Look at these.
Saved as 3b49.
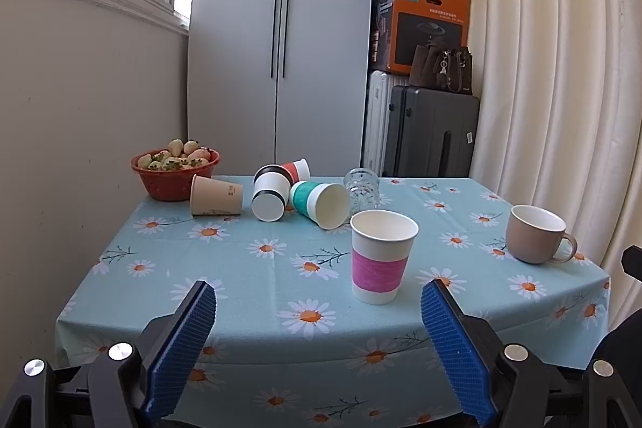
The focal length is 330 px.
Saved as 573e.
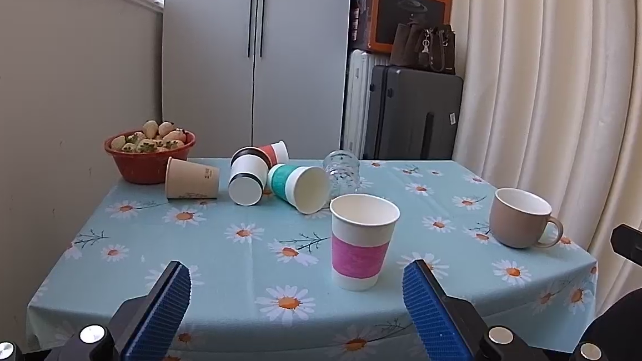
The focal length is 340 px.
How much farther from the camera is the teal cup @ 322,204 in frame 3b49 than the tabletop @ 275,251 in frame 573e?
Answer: 8.4 centimetres
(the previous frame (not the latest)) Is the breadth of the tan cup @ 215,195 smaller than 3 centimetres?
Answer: no
